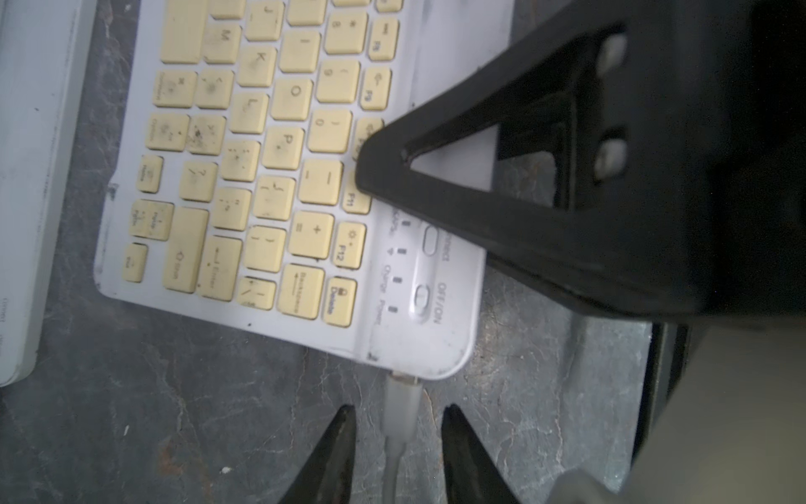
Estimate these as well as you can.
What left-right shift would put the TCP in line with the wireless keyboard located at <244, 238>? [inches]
Roughly 2 inches to the left.
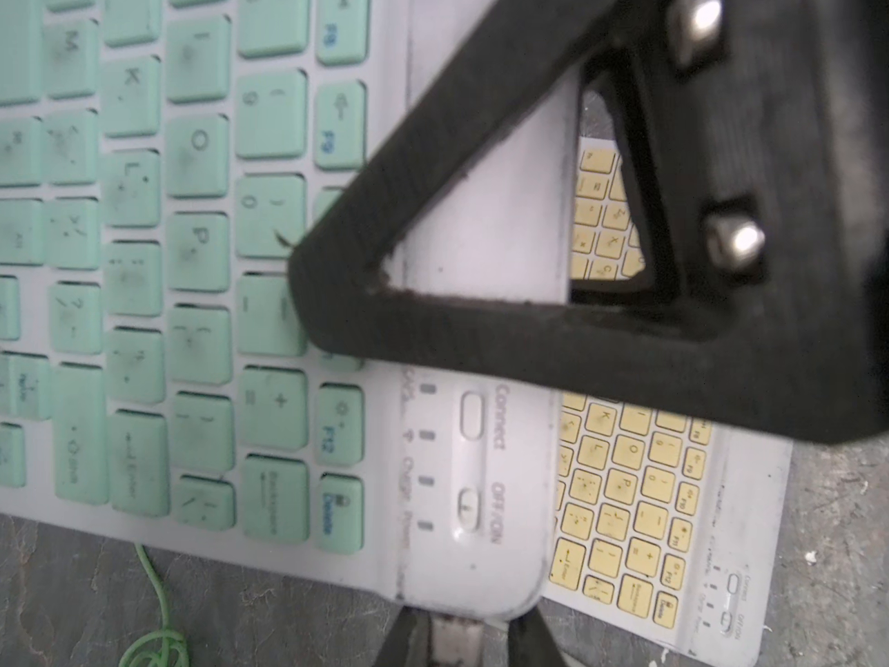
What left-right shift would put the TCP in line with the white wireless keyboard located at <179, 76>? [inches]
Roughly 2 inches to the left.
